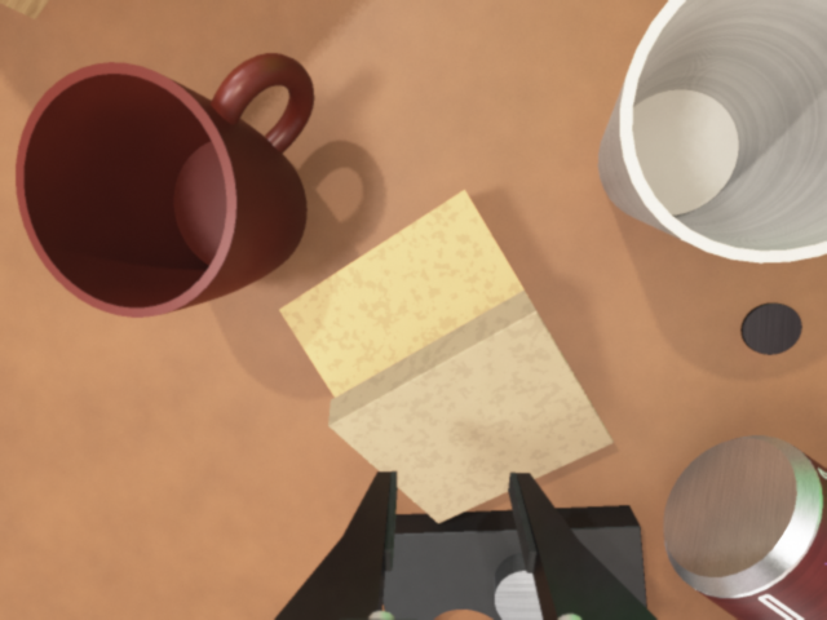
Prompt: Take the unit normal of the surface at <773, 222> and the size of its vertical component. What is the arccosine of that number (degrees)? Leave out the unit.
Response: 81

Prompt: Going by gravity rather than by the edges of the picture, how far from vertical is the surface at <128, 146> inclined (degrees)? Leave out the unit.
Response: 5

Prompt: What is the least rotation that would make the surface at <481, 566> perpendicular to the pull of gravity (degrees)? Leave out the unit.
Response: 0

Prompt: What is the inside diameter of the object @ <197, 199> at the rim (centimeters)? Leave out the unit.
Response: 7.5

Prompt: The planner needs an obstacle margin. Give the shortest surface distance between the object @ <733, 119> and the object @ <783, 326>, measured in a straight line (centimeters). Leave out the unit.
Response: 4.6

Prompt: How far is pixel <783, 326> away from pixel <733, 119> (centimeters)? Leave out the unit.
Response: 8.7

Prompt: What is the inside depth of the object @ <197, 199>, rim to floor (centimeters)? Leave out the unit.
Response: 6.7

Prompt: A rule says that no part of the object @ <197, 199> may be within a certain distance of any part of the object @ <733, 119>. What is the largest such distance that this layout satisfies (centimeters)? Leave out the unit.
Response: 10.6

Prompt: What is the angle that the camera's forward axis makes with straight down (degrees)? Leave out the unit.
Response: 13

